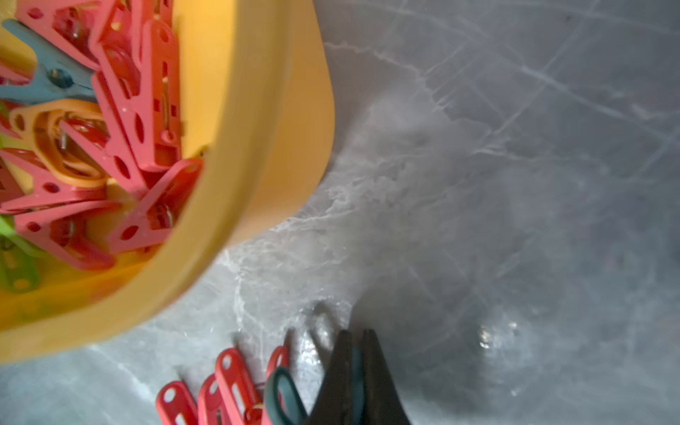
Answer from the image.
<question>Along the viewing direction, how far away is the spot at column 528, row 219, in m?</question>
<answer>Looks like 0.083 m.</answer>
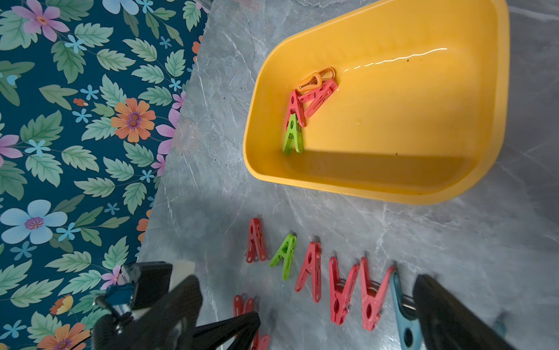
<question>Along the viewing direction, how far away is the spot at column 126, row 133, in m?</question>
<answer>Looks like 0.600 m.</answer>
